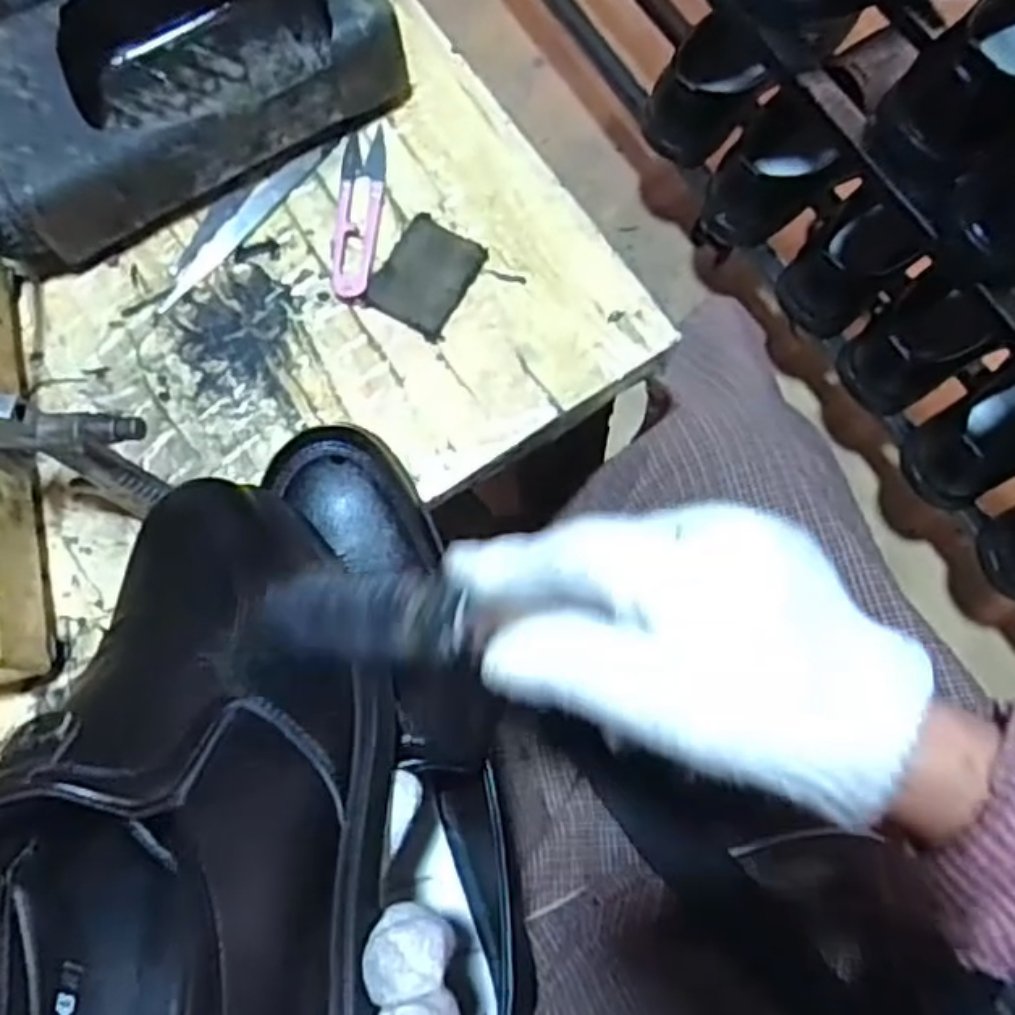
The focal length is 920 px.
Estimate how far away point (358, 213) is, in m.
0.471
